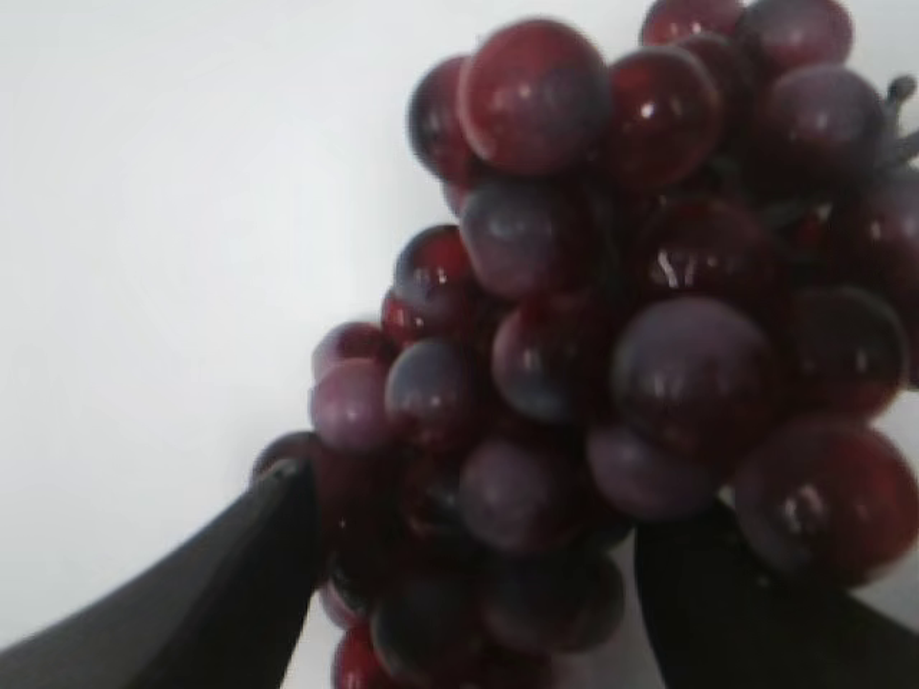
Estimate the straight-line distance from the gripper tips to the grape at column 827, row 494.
5.8 centimetres
